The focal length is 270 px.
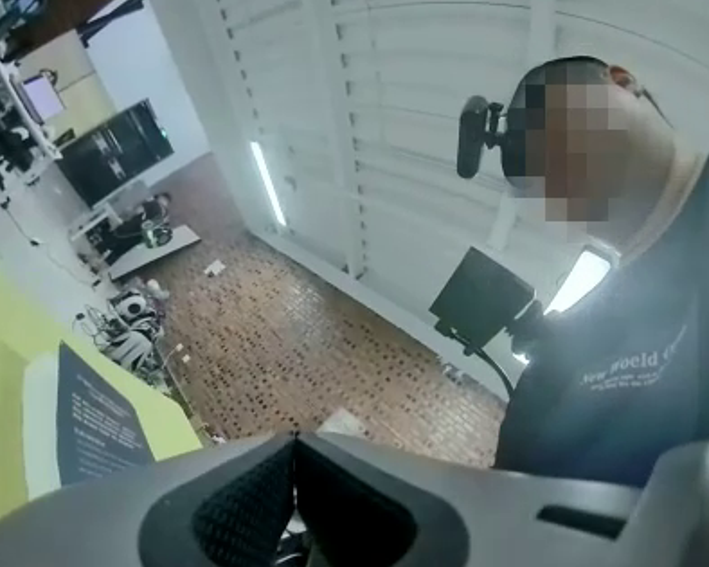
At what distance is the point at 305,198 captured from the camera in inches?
138.29

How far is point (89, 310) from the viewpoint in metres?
1.826

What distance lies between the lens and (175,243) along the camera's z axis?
4290 millimetres

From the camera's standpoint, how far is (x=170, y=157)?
663.5 cm

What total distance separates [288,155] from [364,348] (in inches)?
97.16

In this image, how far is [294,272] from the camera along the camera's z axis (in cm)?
376.6

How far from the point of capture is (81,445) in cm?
17.1

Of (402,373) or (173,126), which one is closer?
(402,373)

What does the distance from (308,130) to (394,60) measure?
1.267 meters

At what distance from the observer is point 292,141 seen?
9.623 feet

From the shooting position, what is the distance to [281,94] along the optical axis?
8.257 feet

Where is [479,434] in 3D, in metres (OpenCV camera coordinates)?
(1.202, 1.353, 2.293)

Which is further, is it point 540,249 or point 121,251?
point 121,251

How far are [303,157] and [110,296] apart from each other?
3167 mm

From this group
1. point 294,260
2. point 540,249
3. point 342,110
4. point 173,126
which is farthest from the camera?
point 173,126

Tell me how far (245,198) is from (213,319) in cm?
202.2

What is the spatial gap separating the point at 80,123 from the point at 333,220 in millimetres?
4638

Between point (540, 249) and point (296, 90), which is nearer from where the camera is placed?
point (540, 249)

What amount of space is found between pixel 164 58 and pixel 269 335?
7.749m

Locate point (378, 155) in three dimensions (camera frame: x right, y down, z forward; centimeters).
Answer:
(24.4, -113.5, 236.1)

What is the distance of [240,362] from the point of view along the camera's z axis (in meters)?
2.850

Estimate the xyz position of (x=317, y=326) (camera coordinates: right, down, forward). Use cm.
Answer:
(-42.4, 51.0, 315.6)

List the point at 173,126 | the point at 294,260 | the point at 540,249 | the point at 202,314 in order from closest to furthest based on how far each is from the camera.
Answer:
the point at 540,249, the point at 202,314, the point at 294,260, the point at 173,126
